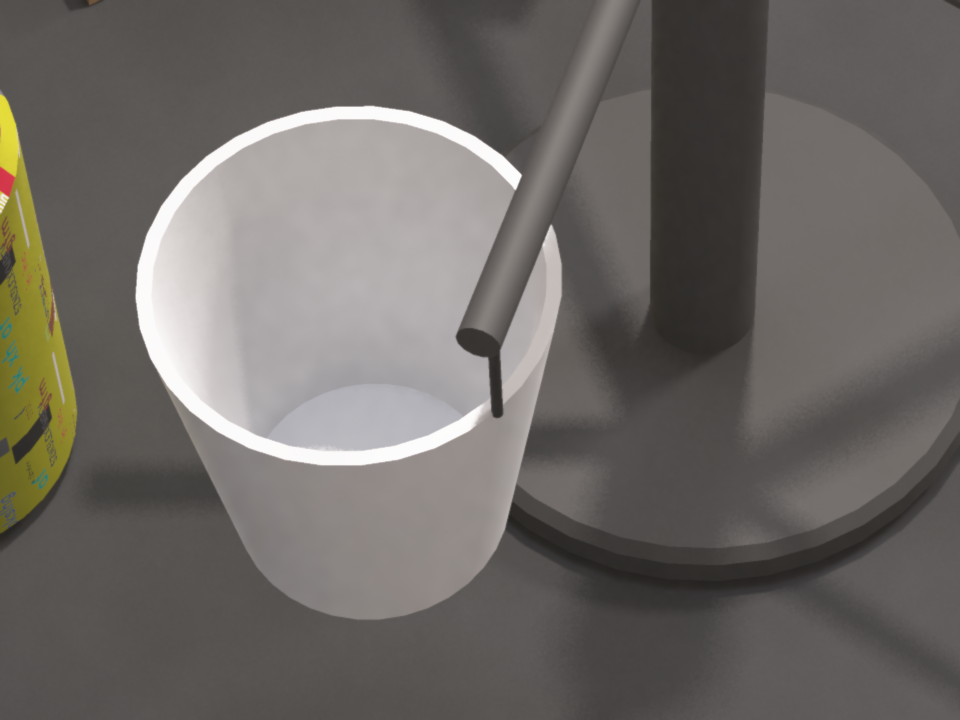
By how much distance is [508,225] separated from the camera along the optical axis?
0.79 m

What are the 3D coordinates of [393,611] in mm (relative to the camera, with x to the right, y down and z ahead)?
(-18, 53, 885)

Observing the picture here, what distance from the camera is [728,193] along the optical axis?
3.203ft

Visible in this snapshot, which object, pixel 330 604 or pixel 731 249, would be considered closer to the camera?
pixel 330 604

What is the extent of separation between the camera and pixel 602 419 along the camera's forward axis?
1026 millimetres

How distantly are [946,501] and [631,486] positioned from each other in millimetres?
78

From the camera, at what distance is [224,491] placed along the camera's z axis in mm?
855

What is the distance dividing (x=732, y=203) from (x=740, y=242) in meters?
0.02

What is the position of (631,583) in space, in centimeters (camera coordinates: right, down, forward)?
(3.7, 5.4, 101.8)

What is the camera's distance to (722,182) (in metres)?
0.97

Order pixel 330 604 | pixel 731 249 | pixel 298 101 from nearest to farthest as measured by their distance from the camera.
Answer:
1. pixel 330 604
2. pixel 731 249
3. pixel 298 101

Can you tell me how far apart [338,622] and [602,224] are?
0.408ft

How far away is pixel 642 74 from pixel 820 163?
60 mm

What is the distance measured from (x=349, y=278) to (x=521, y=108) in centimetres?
21.5

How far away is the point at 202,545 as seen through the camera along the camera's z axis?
102.7cm

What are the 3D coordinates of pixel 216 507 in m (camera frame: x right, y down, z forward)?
(-0.065, 0.036, 1.033)

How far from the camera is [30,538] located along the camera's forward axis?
1.03 metres

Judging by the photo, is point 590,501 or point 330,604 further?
point 590,501

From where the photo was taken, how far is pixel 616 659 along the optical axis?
39.66 inches

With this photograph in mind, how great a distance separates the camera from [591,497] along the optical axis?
3.329ft

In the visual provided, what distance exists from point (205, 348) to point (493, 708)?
0.17 meters

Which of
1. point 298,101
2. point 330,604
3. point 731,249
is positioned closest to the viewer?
point 330,604
